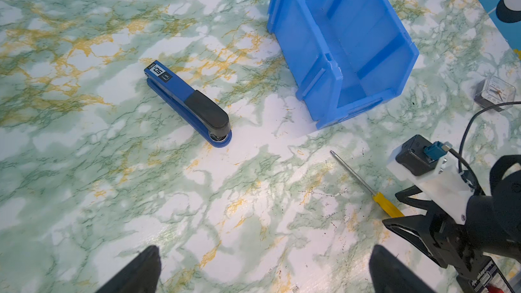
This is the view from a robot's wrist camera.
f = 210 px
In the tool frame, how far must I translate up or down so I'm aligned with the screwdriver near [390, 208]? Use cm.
Move 16.5 cm down.
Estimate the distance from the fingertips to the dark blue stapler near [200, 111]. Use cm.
21.6 cm away.
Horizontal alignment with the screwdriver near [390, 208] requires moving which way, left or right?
I'm going with right.
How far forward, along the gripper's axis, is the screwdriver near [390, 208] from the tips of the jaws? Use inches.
7.6 in along the approach axis.
